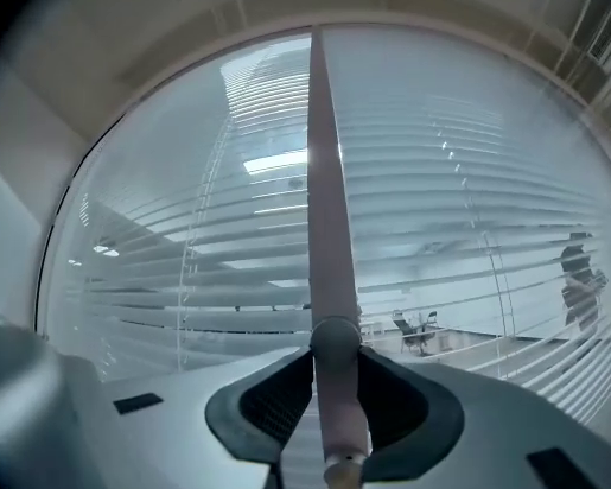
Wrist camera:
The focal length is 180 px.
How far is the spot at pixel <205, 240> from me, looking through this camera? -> About 19.8 centimeters
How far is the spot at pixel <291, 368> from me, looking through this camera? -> About 8.4 centimeters
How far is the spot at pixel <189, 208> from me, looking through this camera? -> About 22.1 centimeters
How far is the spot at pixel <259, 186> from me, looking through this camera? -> About 20.5 centimeters
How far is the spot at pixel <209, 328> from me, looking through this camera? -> About 16.1 centimeters
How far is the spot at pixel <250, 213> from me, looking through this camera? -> About 19.6 centimeters
